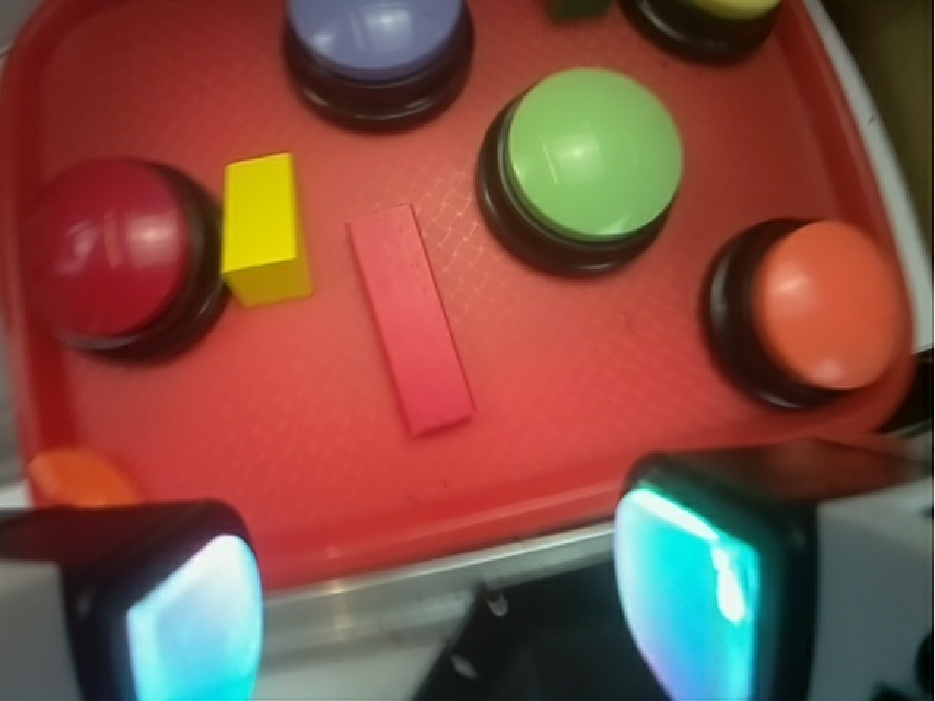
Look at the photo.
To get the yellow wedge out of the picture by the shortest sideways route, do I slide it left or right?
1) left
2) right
1)
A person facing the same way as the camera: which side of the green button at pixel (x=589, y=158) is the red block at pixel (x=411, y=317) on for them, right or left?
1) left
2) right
1)
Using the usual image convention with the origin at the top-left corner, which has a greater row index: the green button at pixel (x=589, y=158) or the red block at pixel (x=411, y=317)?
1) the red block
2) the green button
1)
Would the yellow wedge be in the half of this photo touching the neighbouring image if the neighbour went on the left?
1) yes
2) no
1)
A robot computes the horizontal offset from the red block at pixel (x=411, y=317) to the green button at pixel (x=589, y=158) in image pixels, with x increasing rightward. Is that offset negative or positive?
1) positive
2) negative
1)
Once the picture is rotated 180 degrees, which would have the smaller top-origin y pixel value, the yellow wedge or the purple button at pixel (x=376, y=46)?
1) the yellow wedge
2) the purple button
1)
